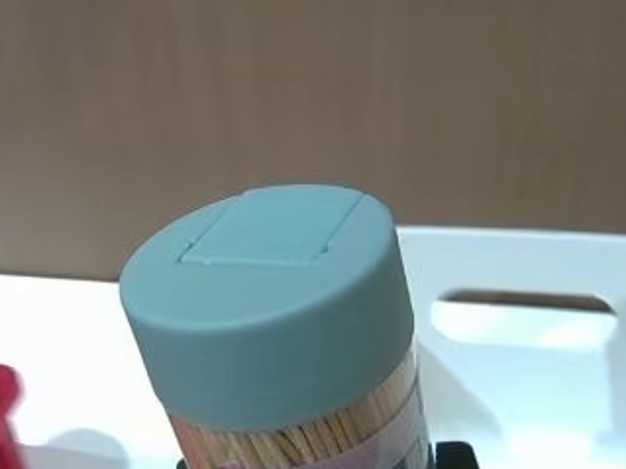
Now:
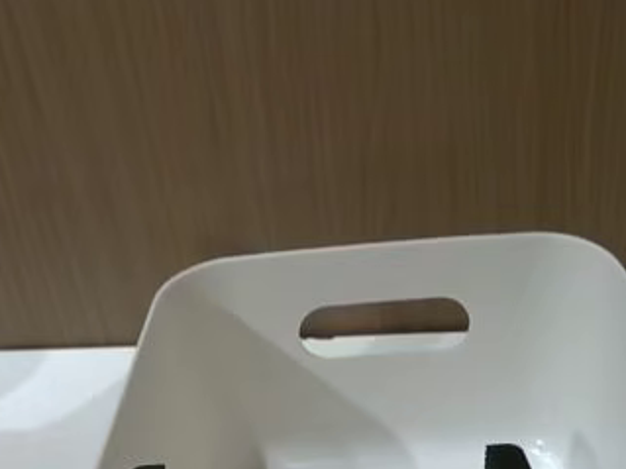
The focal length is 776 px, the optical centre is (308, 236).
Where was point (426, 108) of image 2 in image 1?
[576, 83]
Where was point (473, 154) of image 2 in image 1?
[617, 135]
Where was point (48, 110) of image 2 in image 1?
[181, 48]
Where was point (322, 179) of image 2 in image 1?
[454, 145]
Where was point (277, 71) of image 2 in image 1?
[426, 30]
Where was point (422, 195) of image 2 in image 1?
[556, 171]
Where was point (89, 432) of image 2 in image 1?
hidden
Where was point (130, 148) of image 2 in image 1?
[260, 94]
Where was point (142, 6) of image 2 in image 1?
out of view
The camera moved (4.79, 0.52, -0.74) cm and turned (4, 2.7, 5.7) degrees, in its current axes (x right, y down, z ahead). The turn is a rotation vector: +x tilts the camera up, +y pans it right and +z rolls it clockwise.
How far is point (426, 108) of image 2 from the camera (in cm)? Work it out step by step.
Same point in image 1: (576, 83)
Lens distortion: small
Without the rotation = (576, 83) rotated by (-4, -2.7, -5.7) degrees = (519, 117)
Parallax in x = 519 − 426 = 93 px
Pixels from centre = 519 − 308 = 211 px
Depth = (focal length × move right − pixels from centre × move ahead) / parallax = (776 × 4.79 − 211 × (-0.74)) / 93 = (3717.04 − (-156.14)) / 93 = 3873.18 / 93 = 41.6 cm
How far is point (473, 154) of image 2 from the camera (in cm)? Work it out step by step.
Same point in image 1: (617, 135)
Lens distortion: small
Without the rotation = (617, 135) rotated by (-4, -2.7, -5.7) degrees = (565, 163)
Parallax in x = 565 − 473 = 92 px
Pixels from centre = 565 − 308 = 257 px
Depth = (focal length × move right − pixels from centre × move ahead) / parallax = (776 × 4.79 − 257 × (-0.74)) / 92 = (3717.04 − (-190.18)) / 92 = 3907.22 / 92 = 42.5 cm
